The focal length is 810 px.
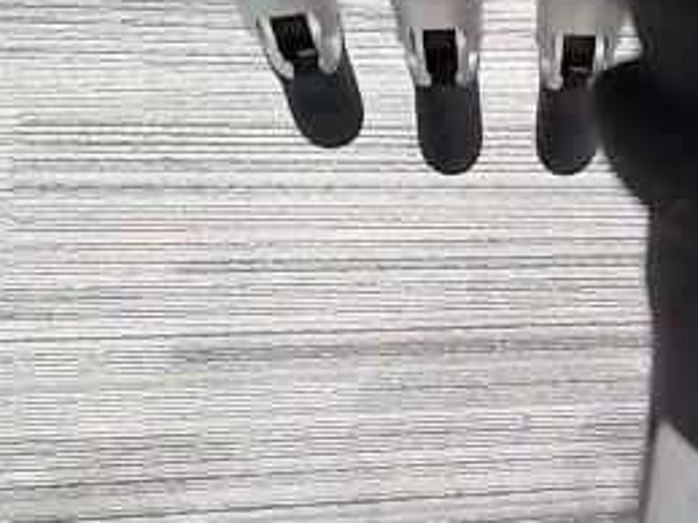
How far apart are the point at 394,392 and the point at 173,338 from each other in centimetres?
16.8

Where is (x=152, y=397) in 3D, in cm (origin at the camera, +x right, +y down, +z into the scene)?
(-13.9, 10.1, 63.6)

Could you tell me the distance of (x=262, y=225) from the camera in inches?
26.60

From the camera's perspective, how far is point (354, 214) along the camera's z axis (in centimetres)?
67.2

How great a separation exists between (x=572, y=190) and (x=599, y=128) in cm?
61.9

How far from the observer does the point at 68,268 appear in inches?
26.74

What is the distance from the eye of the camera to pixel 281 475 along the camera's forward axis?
604 millimetres

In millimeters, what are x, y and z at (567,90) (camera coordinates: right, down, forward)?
(47, -37, 176)

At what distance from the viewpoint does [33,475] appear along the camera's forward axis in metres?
0.62

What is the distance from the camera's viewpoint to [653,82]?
59mm

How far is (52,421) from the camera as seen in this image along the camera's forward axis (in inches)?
25.06

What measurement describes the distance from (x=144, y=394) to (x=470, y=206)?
28.4 centimetres

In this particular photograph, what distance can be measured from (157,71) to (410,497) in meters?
0.40

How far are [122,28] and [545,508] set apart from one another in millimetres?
518

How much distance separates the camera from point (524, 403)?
1.975 ft

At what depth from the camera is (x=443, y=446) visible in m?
0.60

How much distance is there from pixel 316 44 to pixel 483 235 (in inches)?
19.73

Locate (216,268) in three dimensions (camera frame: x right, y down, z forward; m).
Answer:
(-0.096, 0.007, 0.667)
